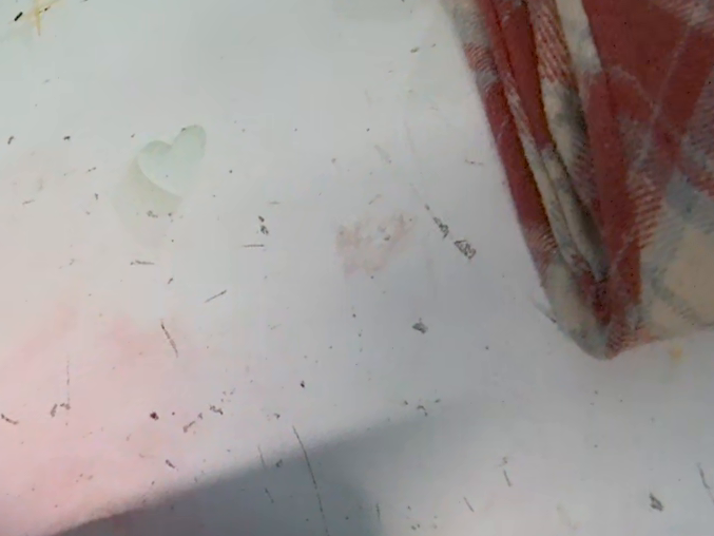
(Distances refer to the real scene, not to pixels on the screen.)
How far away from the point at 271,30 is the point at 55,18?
0.126 metres

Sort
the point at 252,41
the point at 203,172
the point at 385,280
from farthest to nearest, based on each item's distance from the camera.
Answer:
the point at 252,41 > the point at 203,172 > the point at 385,280

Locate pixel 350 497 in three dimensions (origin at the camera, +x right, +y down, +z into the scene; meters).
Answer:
(-0.003, 0.076, 0.244)

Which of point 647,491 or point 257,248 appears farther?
point 257,248

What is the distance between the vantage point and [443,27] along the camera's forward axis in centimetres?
32.0

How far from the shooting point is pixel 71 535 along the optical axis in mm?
255

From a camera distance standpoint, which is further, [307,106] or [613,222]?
[307,106]

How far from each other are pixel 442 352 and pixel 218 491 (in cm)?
9.4

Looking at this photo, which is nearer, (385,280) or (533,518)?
(533,518)

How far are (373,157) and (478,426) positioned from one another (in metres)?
0.111

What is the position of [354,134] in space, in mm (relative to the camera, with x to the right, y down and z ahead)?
(-3, -49, 306)

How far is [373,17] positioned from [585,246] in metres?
0.143

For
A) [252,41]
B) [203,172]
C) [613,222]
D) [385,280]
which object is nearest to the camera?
[613,222]

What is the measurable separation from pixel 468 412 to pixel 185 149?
0.547 ft

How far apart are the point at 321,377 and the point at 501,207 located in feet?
0.292

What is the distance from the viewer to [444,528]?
0.235 m

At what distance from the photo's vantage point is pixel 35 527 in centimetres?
26.0

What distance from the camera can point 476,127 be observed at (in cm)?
29.7

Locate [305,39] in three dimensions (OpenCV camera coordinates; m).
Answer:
(-0.026, -0.093, 0.333)

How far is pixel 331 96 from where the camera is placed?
1.040 feet

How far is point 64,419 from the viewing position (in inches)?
10.90

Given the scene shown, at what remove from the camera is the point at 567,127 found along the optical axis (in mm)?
260

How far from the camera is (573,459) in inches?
9.35
